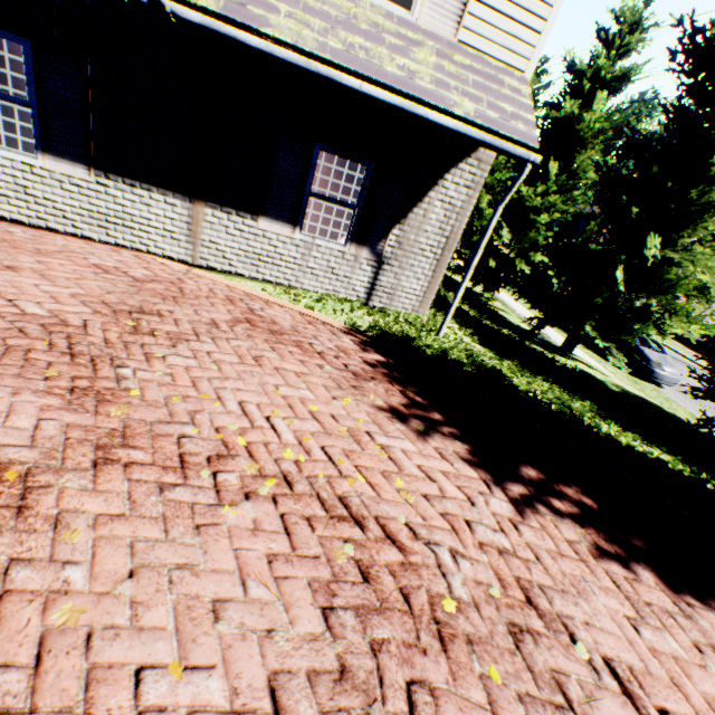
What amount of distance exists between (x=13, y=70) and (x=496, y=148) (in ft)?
34.4

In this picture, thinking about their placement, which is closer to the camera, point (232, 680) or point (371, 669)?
point (232, 680)

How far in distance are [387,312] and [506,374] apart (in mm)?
2630

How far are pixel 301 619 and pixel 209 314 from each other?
4.17 m

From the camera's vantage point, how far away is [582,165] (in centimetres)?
1380

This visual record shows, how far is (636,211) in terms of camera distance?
9.96 m

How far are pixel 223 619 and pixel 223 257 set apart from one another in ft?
19.8

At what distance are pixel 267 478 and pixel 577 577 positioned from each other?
268 centimetres

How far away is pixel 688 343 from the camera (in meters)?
23.9

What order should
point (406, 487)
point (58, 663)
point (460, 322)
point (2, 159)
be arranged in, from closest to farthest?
point (58, 663) < point (406, 487) < point (2, 159) < point (460, 322)

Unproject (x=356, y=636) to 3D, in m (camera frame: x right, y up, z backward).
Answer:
(0.00, -1.63, -2.10)

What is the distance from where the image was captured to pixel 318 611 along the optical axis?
216 centimetres

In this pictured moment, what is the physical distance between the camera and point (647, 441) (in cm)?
674

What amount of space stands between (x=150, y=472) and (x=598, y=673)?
3377mm

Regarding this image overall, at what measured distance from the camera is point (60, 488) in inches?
94.5

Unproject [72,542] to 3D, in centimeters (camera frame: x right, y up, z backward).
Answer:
(-170, -110, -213)

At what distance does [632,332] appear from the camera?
9.53m

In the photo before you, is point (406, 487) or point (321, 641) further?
point (406, 487)

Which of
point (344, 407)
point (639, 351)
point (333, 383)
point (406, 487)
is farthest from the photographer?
point (639, 351)

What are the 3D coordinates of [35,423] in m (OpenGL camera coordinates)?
(-2.52, -0.52, -2.80)

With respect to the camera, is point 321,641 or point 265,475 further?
point 265,475

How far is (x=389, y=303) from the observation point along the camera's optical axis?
7.65m

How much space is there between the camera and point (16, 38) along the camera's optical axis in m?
4.84
